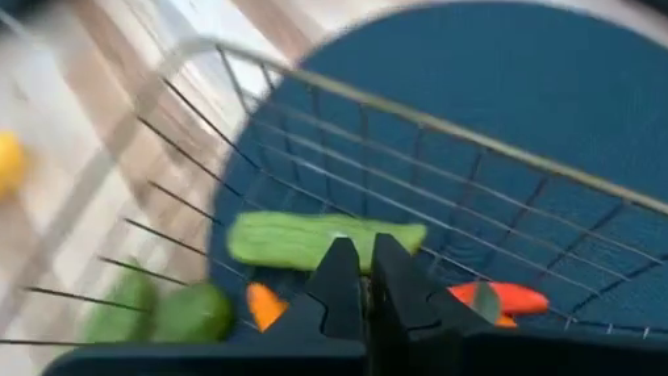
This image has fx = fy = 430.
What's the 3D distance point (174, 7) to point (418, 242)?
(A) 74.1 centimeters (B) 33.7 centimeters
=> B
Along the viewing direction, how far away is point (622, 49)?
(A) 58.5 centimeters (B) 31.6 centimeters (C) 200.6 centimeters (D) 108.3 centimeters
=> B
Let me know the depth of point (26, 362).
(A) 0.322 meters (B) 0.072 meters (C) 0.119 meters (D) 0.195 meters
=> A
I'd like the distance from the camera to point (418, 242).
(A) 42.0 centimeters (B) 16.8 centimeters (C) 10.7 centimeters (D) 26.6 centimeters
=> D
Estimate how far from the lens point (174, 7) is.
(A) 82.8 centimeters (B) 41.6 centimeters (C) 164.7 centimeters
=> B
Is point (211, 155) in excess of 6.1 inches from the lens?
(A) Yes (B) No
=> A
